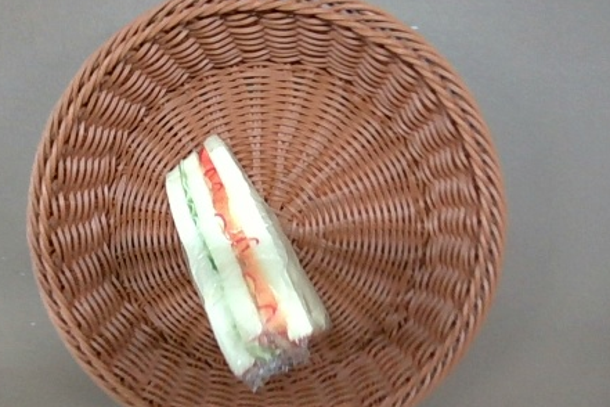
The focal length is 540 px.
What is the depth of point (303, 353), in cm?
28.9
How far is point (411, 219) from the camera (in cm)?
36.8
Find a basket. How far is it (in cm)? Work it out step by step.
Pixel: (104, 337)
Endpoints: (48, 126), (487, 309)
Size in pixels = √((487 − 48)² + (309 − 126)²) = 476 px
Actual size ≈ 29.3 cm
Distance = focal length × actual size / size in pixels = 540 × 29.3 / 476 = 33.2 cm
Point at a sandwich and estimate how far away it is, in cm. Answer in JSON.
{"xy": [241, 260], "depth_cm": 29.4}
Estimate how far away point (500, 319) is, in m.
0.395
